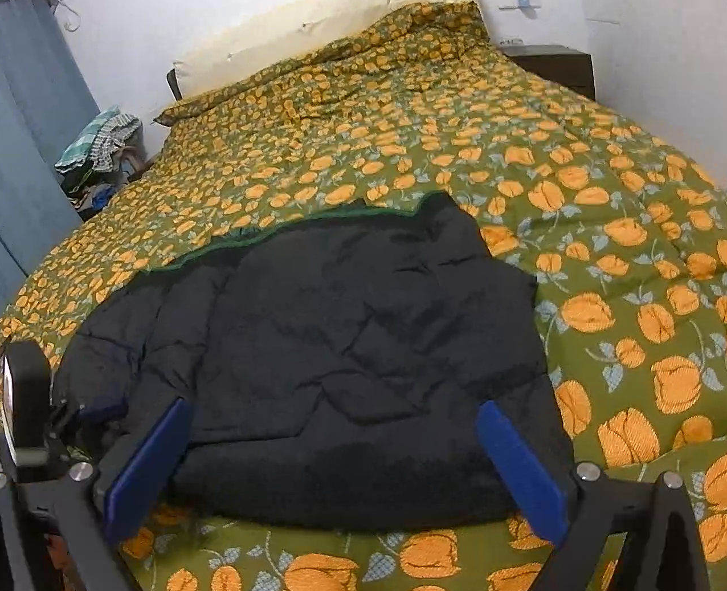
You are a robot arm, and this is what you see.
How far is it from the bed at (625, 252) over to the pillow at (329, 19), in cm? 161.1 centimetres
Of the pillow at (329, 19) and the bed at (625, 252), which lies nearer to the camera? The bed
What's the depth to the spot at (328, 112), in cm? 105.3 centimetres
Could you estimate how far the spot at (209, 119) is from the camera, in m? 1.412 metres
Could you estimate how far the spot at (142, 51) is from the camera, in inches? 56.8 inches
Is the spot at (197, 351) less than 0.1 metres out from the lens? Nope
